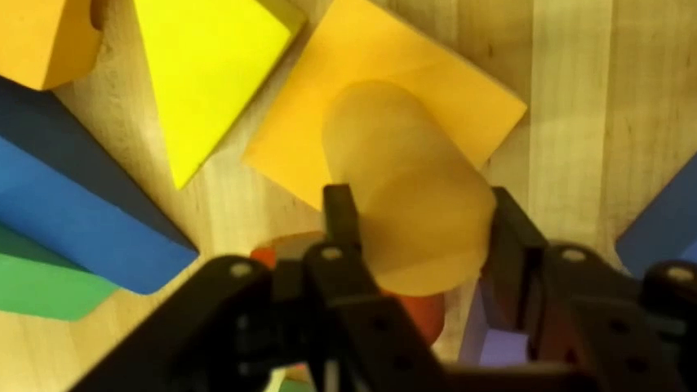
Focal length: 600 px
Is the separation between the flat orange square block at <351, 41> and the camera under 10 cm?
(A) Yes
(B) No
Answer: B
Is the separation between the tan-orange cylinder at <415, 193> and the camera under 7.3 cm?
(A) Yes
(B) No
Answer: B
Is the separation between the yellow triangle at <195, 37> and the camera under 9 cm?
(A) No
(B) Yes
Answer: A
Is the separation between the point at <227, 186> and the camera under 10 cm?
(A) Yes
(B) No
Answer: B
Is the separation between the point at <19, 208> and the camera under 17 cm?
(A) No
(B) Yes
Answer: A
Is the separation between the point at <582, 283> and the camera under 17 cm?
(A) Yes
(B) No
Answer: A
